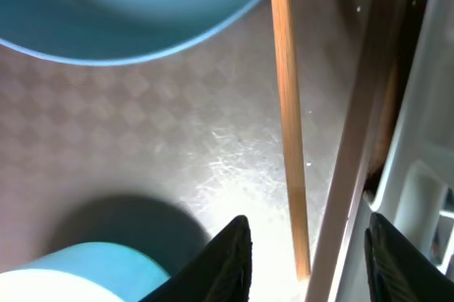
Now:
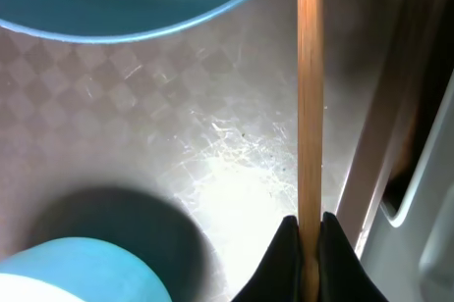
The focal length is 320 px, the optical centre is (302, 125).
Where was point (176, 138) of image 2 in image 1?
[180, 147]
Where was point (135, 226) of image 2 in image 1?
[146, 229]
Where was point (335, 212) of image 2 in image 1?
[325, 205]
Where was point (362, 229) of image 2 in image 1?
[347, 218]
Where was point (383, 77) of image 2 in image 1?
[357, 83]
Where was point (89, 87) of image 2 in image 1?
[103, 106]
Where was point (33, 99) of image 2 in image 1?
[54, 120]
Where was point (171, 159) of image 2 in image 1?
[177, 166]
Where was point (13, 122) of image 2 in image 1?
[36, 141]
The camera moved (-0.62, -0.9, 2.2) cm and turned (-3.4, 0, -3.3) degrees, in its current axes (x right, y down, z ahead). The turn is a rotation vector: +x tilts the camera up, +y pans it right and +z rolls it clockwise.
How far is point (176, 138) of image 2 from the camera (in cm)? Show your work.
Same point in image 1: (180, 147)
Lens distortion: small
With the camera's turn undone = (180, 147) rotated by (3.4, 0, 3.3) degrees = (180, 121)
Disparity in y = 121 - 138 = -17 px
Pixels from centre = 121 - 125 = -4 px
Depth = (focal length * move down - pixels from centre * move ahead) / disparity = (320 * (-0.9) - (-4) * 2.2) / (-17) = (-288 - (-8.8)) / (-17) = -279.2 / (-17) = 16.4 cm
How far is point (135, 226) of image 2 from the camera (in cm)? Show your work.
Same point in image 1: (146, 229)
Lens distortion: small
With the camera's turn undone = (146, 229) rotated by (3.4, 0, 3.3) degrees = (143, 199)
Disparity in y = 199 - 226 = -27 px
Pixels from centre = 199 - 125 = 74 px
Depth = (focal length * move down - pixels from centre * move ahead) / disparity = (320 * (-0.9) - 74 * 2.2) / (-27) = (-288 - 162.8) / (-27) = -450.8 / (-27) = 16.7 cm
